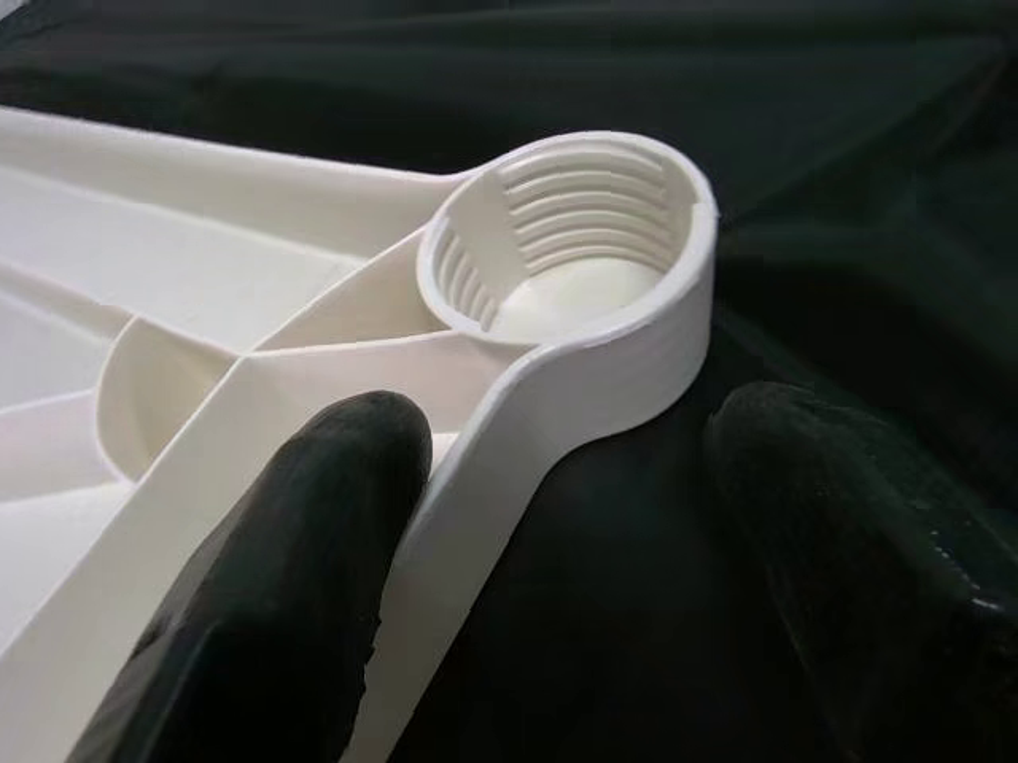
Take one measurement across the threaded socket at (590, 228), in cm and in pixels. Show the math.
Physical span ≈ 5.1 cm
Edges: (417, 271), (692, 204)
Apparent span = √((692 − 417)² + (271 − 204)²) = 283 px
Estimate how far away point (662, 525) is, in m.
0.107
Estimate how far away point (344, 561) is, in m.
0.066
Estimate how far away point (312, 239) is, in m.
0.175
